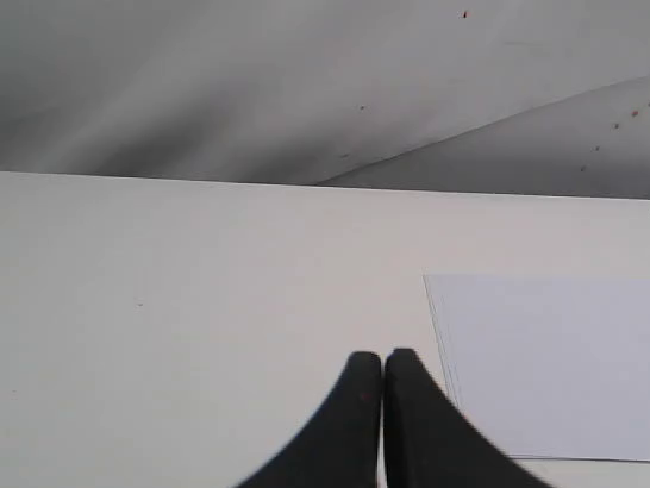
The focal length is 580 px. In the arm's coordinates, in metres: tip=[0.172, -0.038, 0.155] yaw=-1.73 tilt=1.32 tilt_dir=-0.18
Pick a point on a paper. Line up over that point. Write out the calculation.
Paper: at (595, 363)
Going straight down, the gripper lands: below the picture
Offset right in the picture ≈ 0.181 m
Offset up in the picture ≈ 0.244 m
Picture right, in the arm's axes = (cos(yaw), sin(yaw)) = (cos(-1.73), sin(-1.73)) = (-0.159, -0.987)
Picture up, in the arm's axes = (-sin(yaw), cos(yaw)) = (0.987, -0.159)
Move = offset right · picture right + offset up · picture up = 0.181 · (-0.159, -0.987) + 0.244 · (0.987, -0.159) = (0.212, -0.217) m
New position = tip + move = (0.172, -0.038) + (0.212, -0.217) = (0.384, -0.255) m
Length of the move = √(0.212² + (-0.217)²) = 0.303 m
Lined up before the move (within 0.02 m)? 0.303 ≥ 0.02, so no
